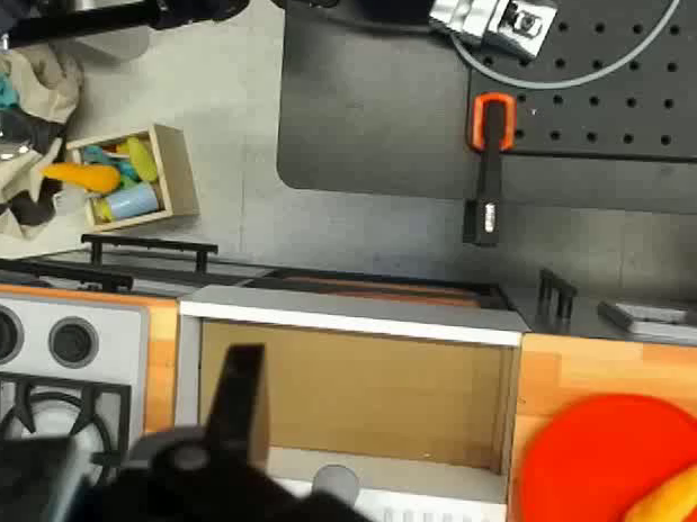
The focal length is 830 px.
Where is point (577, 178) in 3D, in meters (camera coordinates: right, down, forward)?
(0.209, -0.076, 0.755)

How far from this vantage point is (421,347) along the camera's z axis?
855 millimetres

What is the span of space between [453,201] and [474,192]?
55.5 cm

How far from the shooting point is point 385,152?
770 mm

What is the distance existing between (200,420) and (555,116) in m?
0.462

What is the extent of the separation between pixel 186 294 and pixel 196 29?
659mm

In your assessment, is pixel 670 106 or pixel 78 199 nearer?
pixel 670 106

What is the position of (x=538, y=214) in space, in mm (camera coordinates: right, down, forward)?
(304, -75, 1321)

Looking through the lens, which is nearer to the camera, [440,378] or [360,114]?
[360,114]

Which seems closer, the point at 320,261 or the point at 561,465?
the point at 561,465

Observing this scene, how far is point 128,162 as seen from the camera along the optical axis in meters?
1.269

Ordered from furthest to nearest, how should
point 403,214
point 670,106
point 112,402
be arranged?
point 403,214 → point 112,402 → point 670,106

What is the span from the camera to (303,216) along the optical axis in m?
1.362

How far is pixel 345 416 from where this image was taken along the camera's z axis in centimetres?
87.6

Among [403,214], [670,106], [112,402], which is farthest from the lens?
[403,214]

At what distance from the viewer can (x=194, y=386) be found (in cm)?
82.8

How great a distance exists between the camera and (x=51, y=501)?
4.00 inches

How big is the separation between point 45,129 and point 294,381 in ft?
2.225

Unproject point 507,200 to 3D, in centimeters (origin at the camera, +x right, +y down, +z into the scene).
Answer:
(14.9, -5.7, 77.6)

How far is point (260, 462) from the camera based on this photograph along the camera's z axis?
0.140 metres

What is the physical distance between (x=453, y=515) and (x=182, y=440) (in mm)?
701

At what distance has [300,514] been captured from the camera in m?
0.093

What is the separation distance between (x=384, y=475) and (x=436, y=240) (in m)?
0.581
